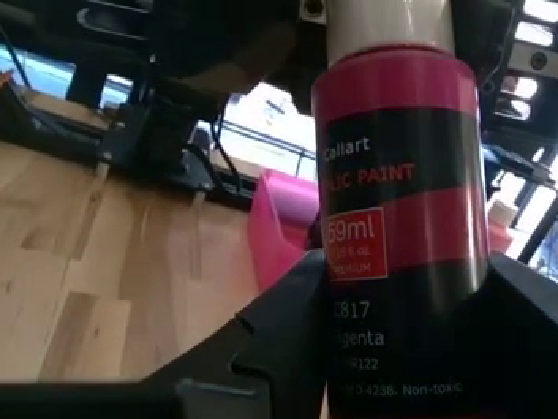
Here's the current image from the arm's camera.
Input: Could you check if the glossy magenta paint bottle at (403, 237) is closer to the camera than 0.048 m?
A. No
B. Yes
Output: A
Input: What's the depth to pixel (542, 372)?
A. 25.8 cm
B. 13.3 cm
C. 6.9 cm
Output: C
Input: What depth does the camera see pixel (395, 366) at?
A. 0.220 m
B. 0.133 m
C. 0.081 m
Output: C
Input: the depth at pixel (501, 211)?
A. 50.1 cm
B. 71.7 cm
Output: A
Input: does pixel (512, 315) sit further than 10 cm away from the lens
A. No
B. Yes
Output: A
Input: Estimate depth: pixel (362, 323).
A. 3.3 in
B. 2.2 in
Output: A
